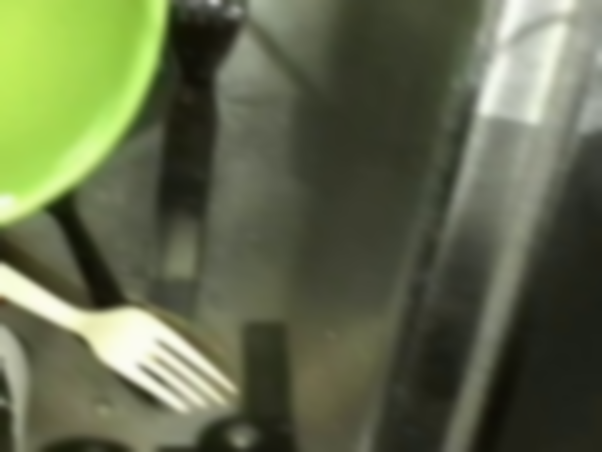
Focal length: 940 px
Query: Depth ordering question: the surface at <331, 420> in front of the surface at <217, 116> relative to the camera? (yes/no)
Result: yes
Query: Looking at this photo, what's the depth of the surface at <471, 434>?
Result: 26.2 cm
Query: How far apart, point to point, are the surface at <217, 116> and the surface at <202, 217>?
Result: 4.0 cm
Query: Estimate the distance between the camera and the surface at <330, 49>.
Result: 32.2 cm
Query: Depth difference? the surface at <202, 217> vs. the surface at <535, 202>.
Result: 12.5 cm
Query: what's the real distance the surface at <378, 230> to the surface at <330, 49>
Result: 8.3 cm
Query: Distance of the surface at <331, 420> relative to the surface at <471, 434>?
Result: 5.2 cm
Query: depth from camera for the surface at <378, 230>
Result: 26.7 cm
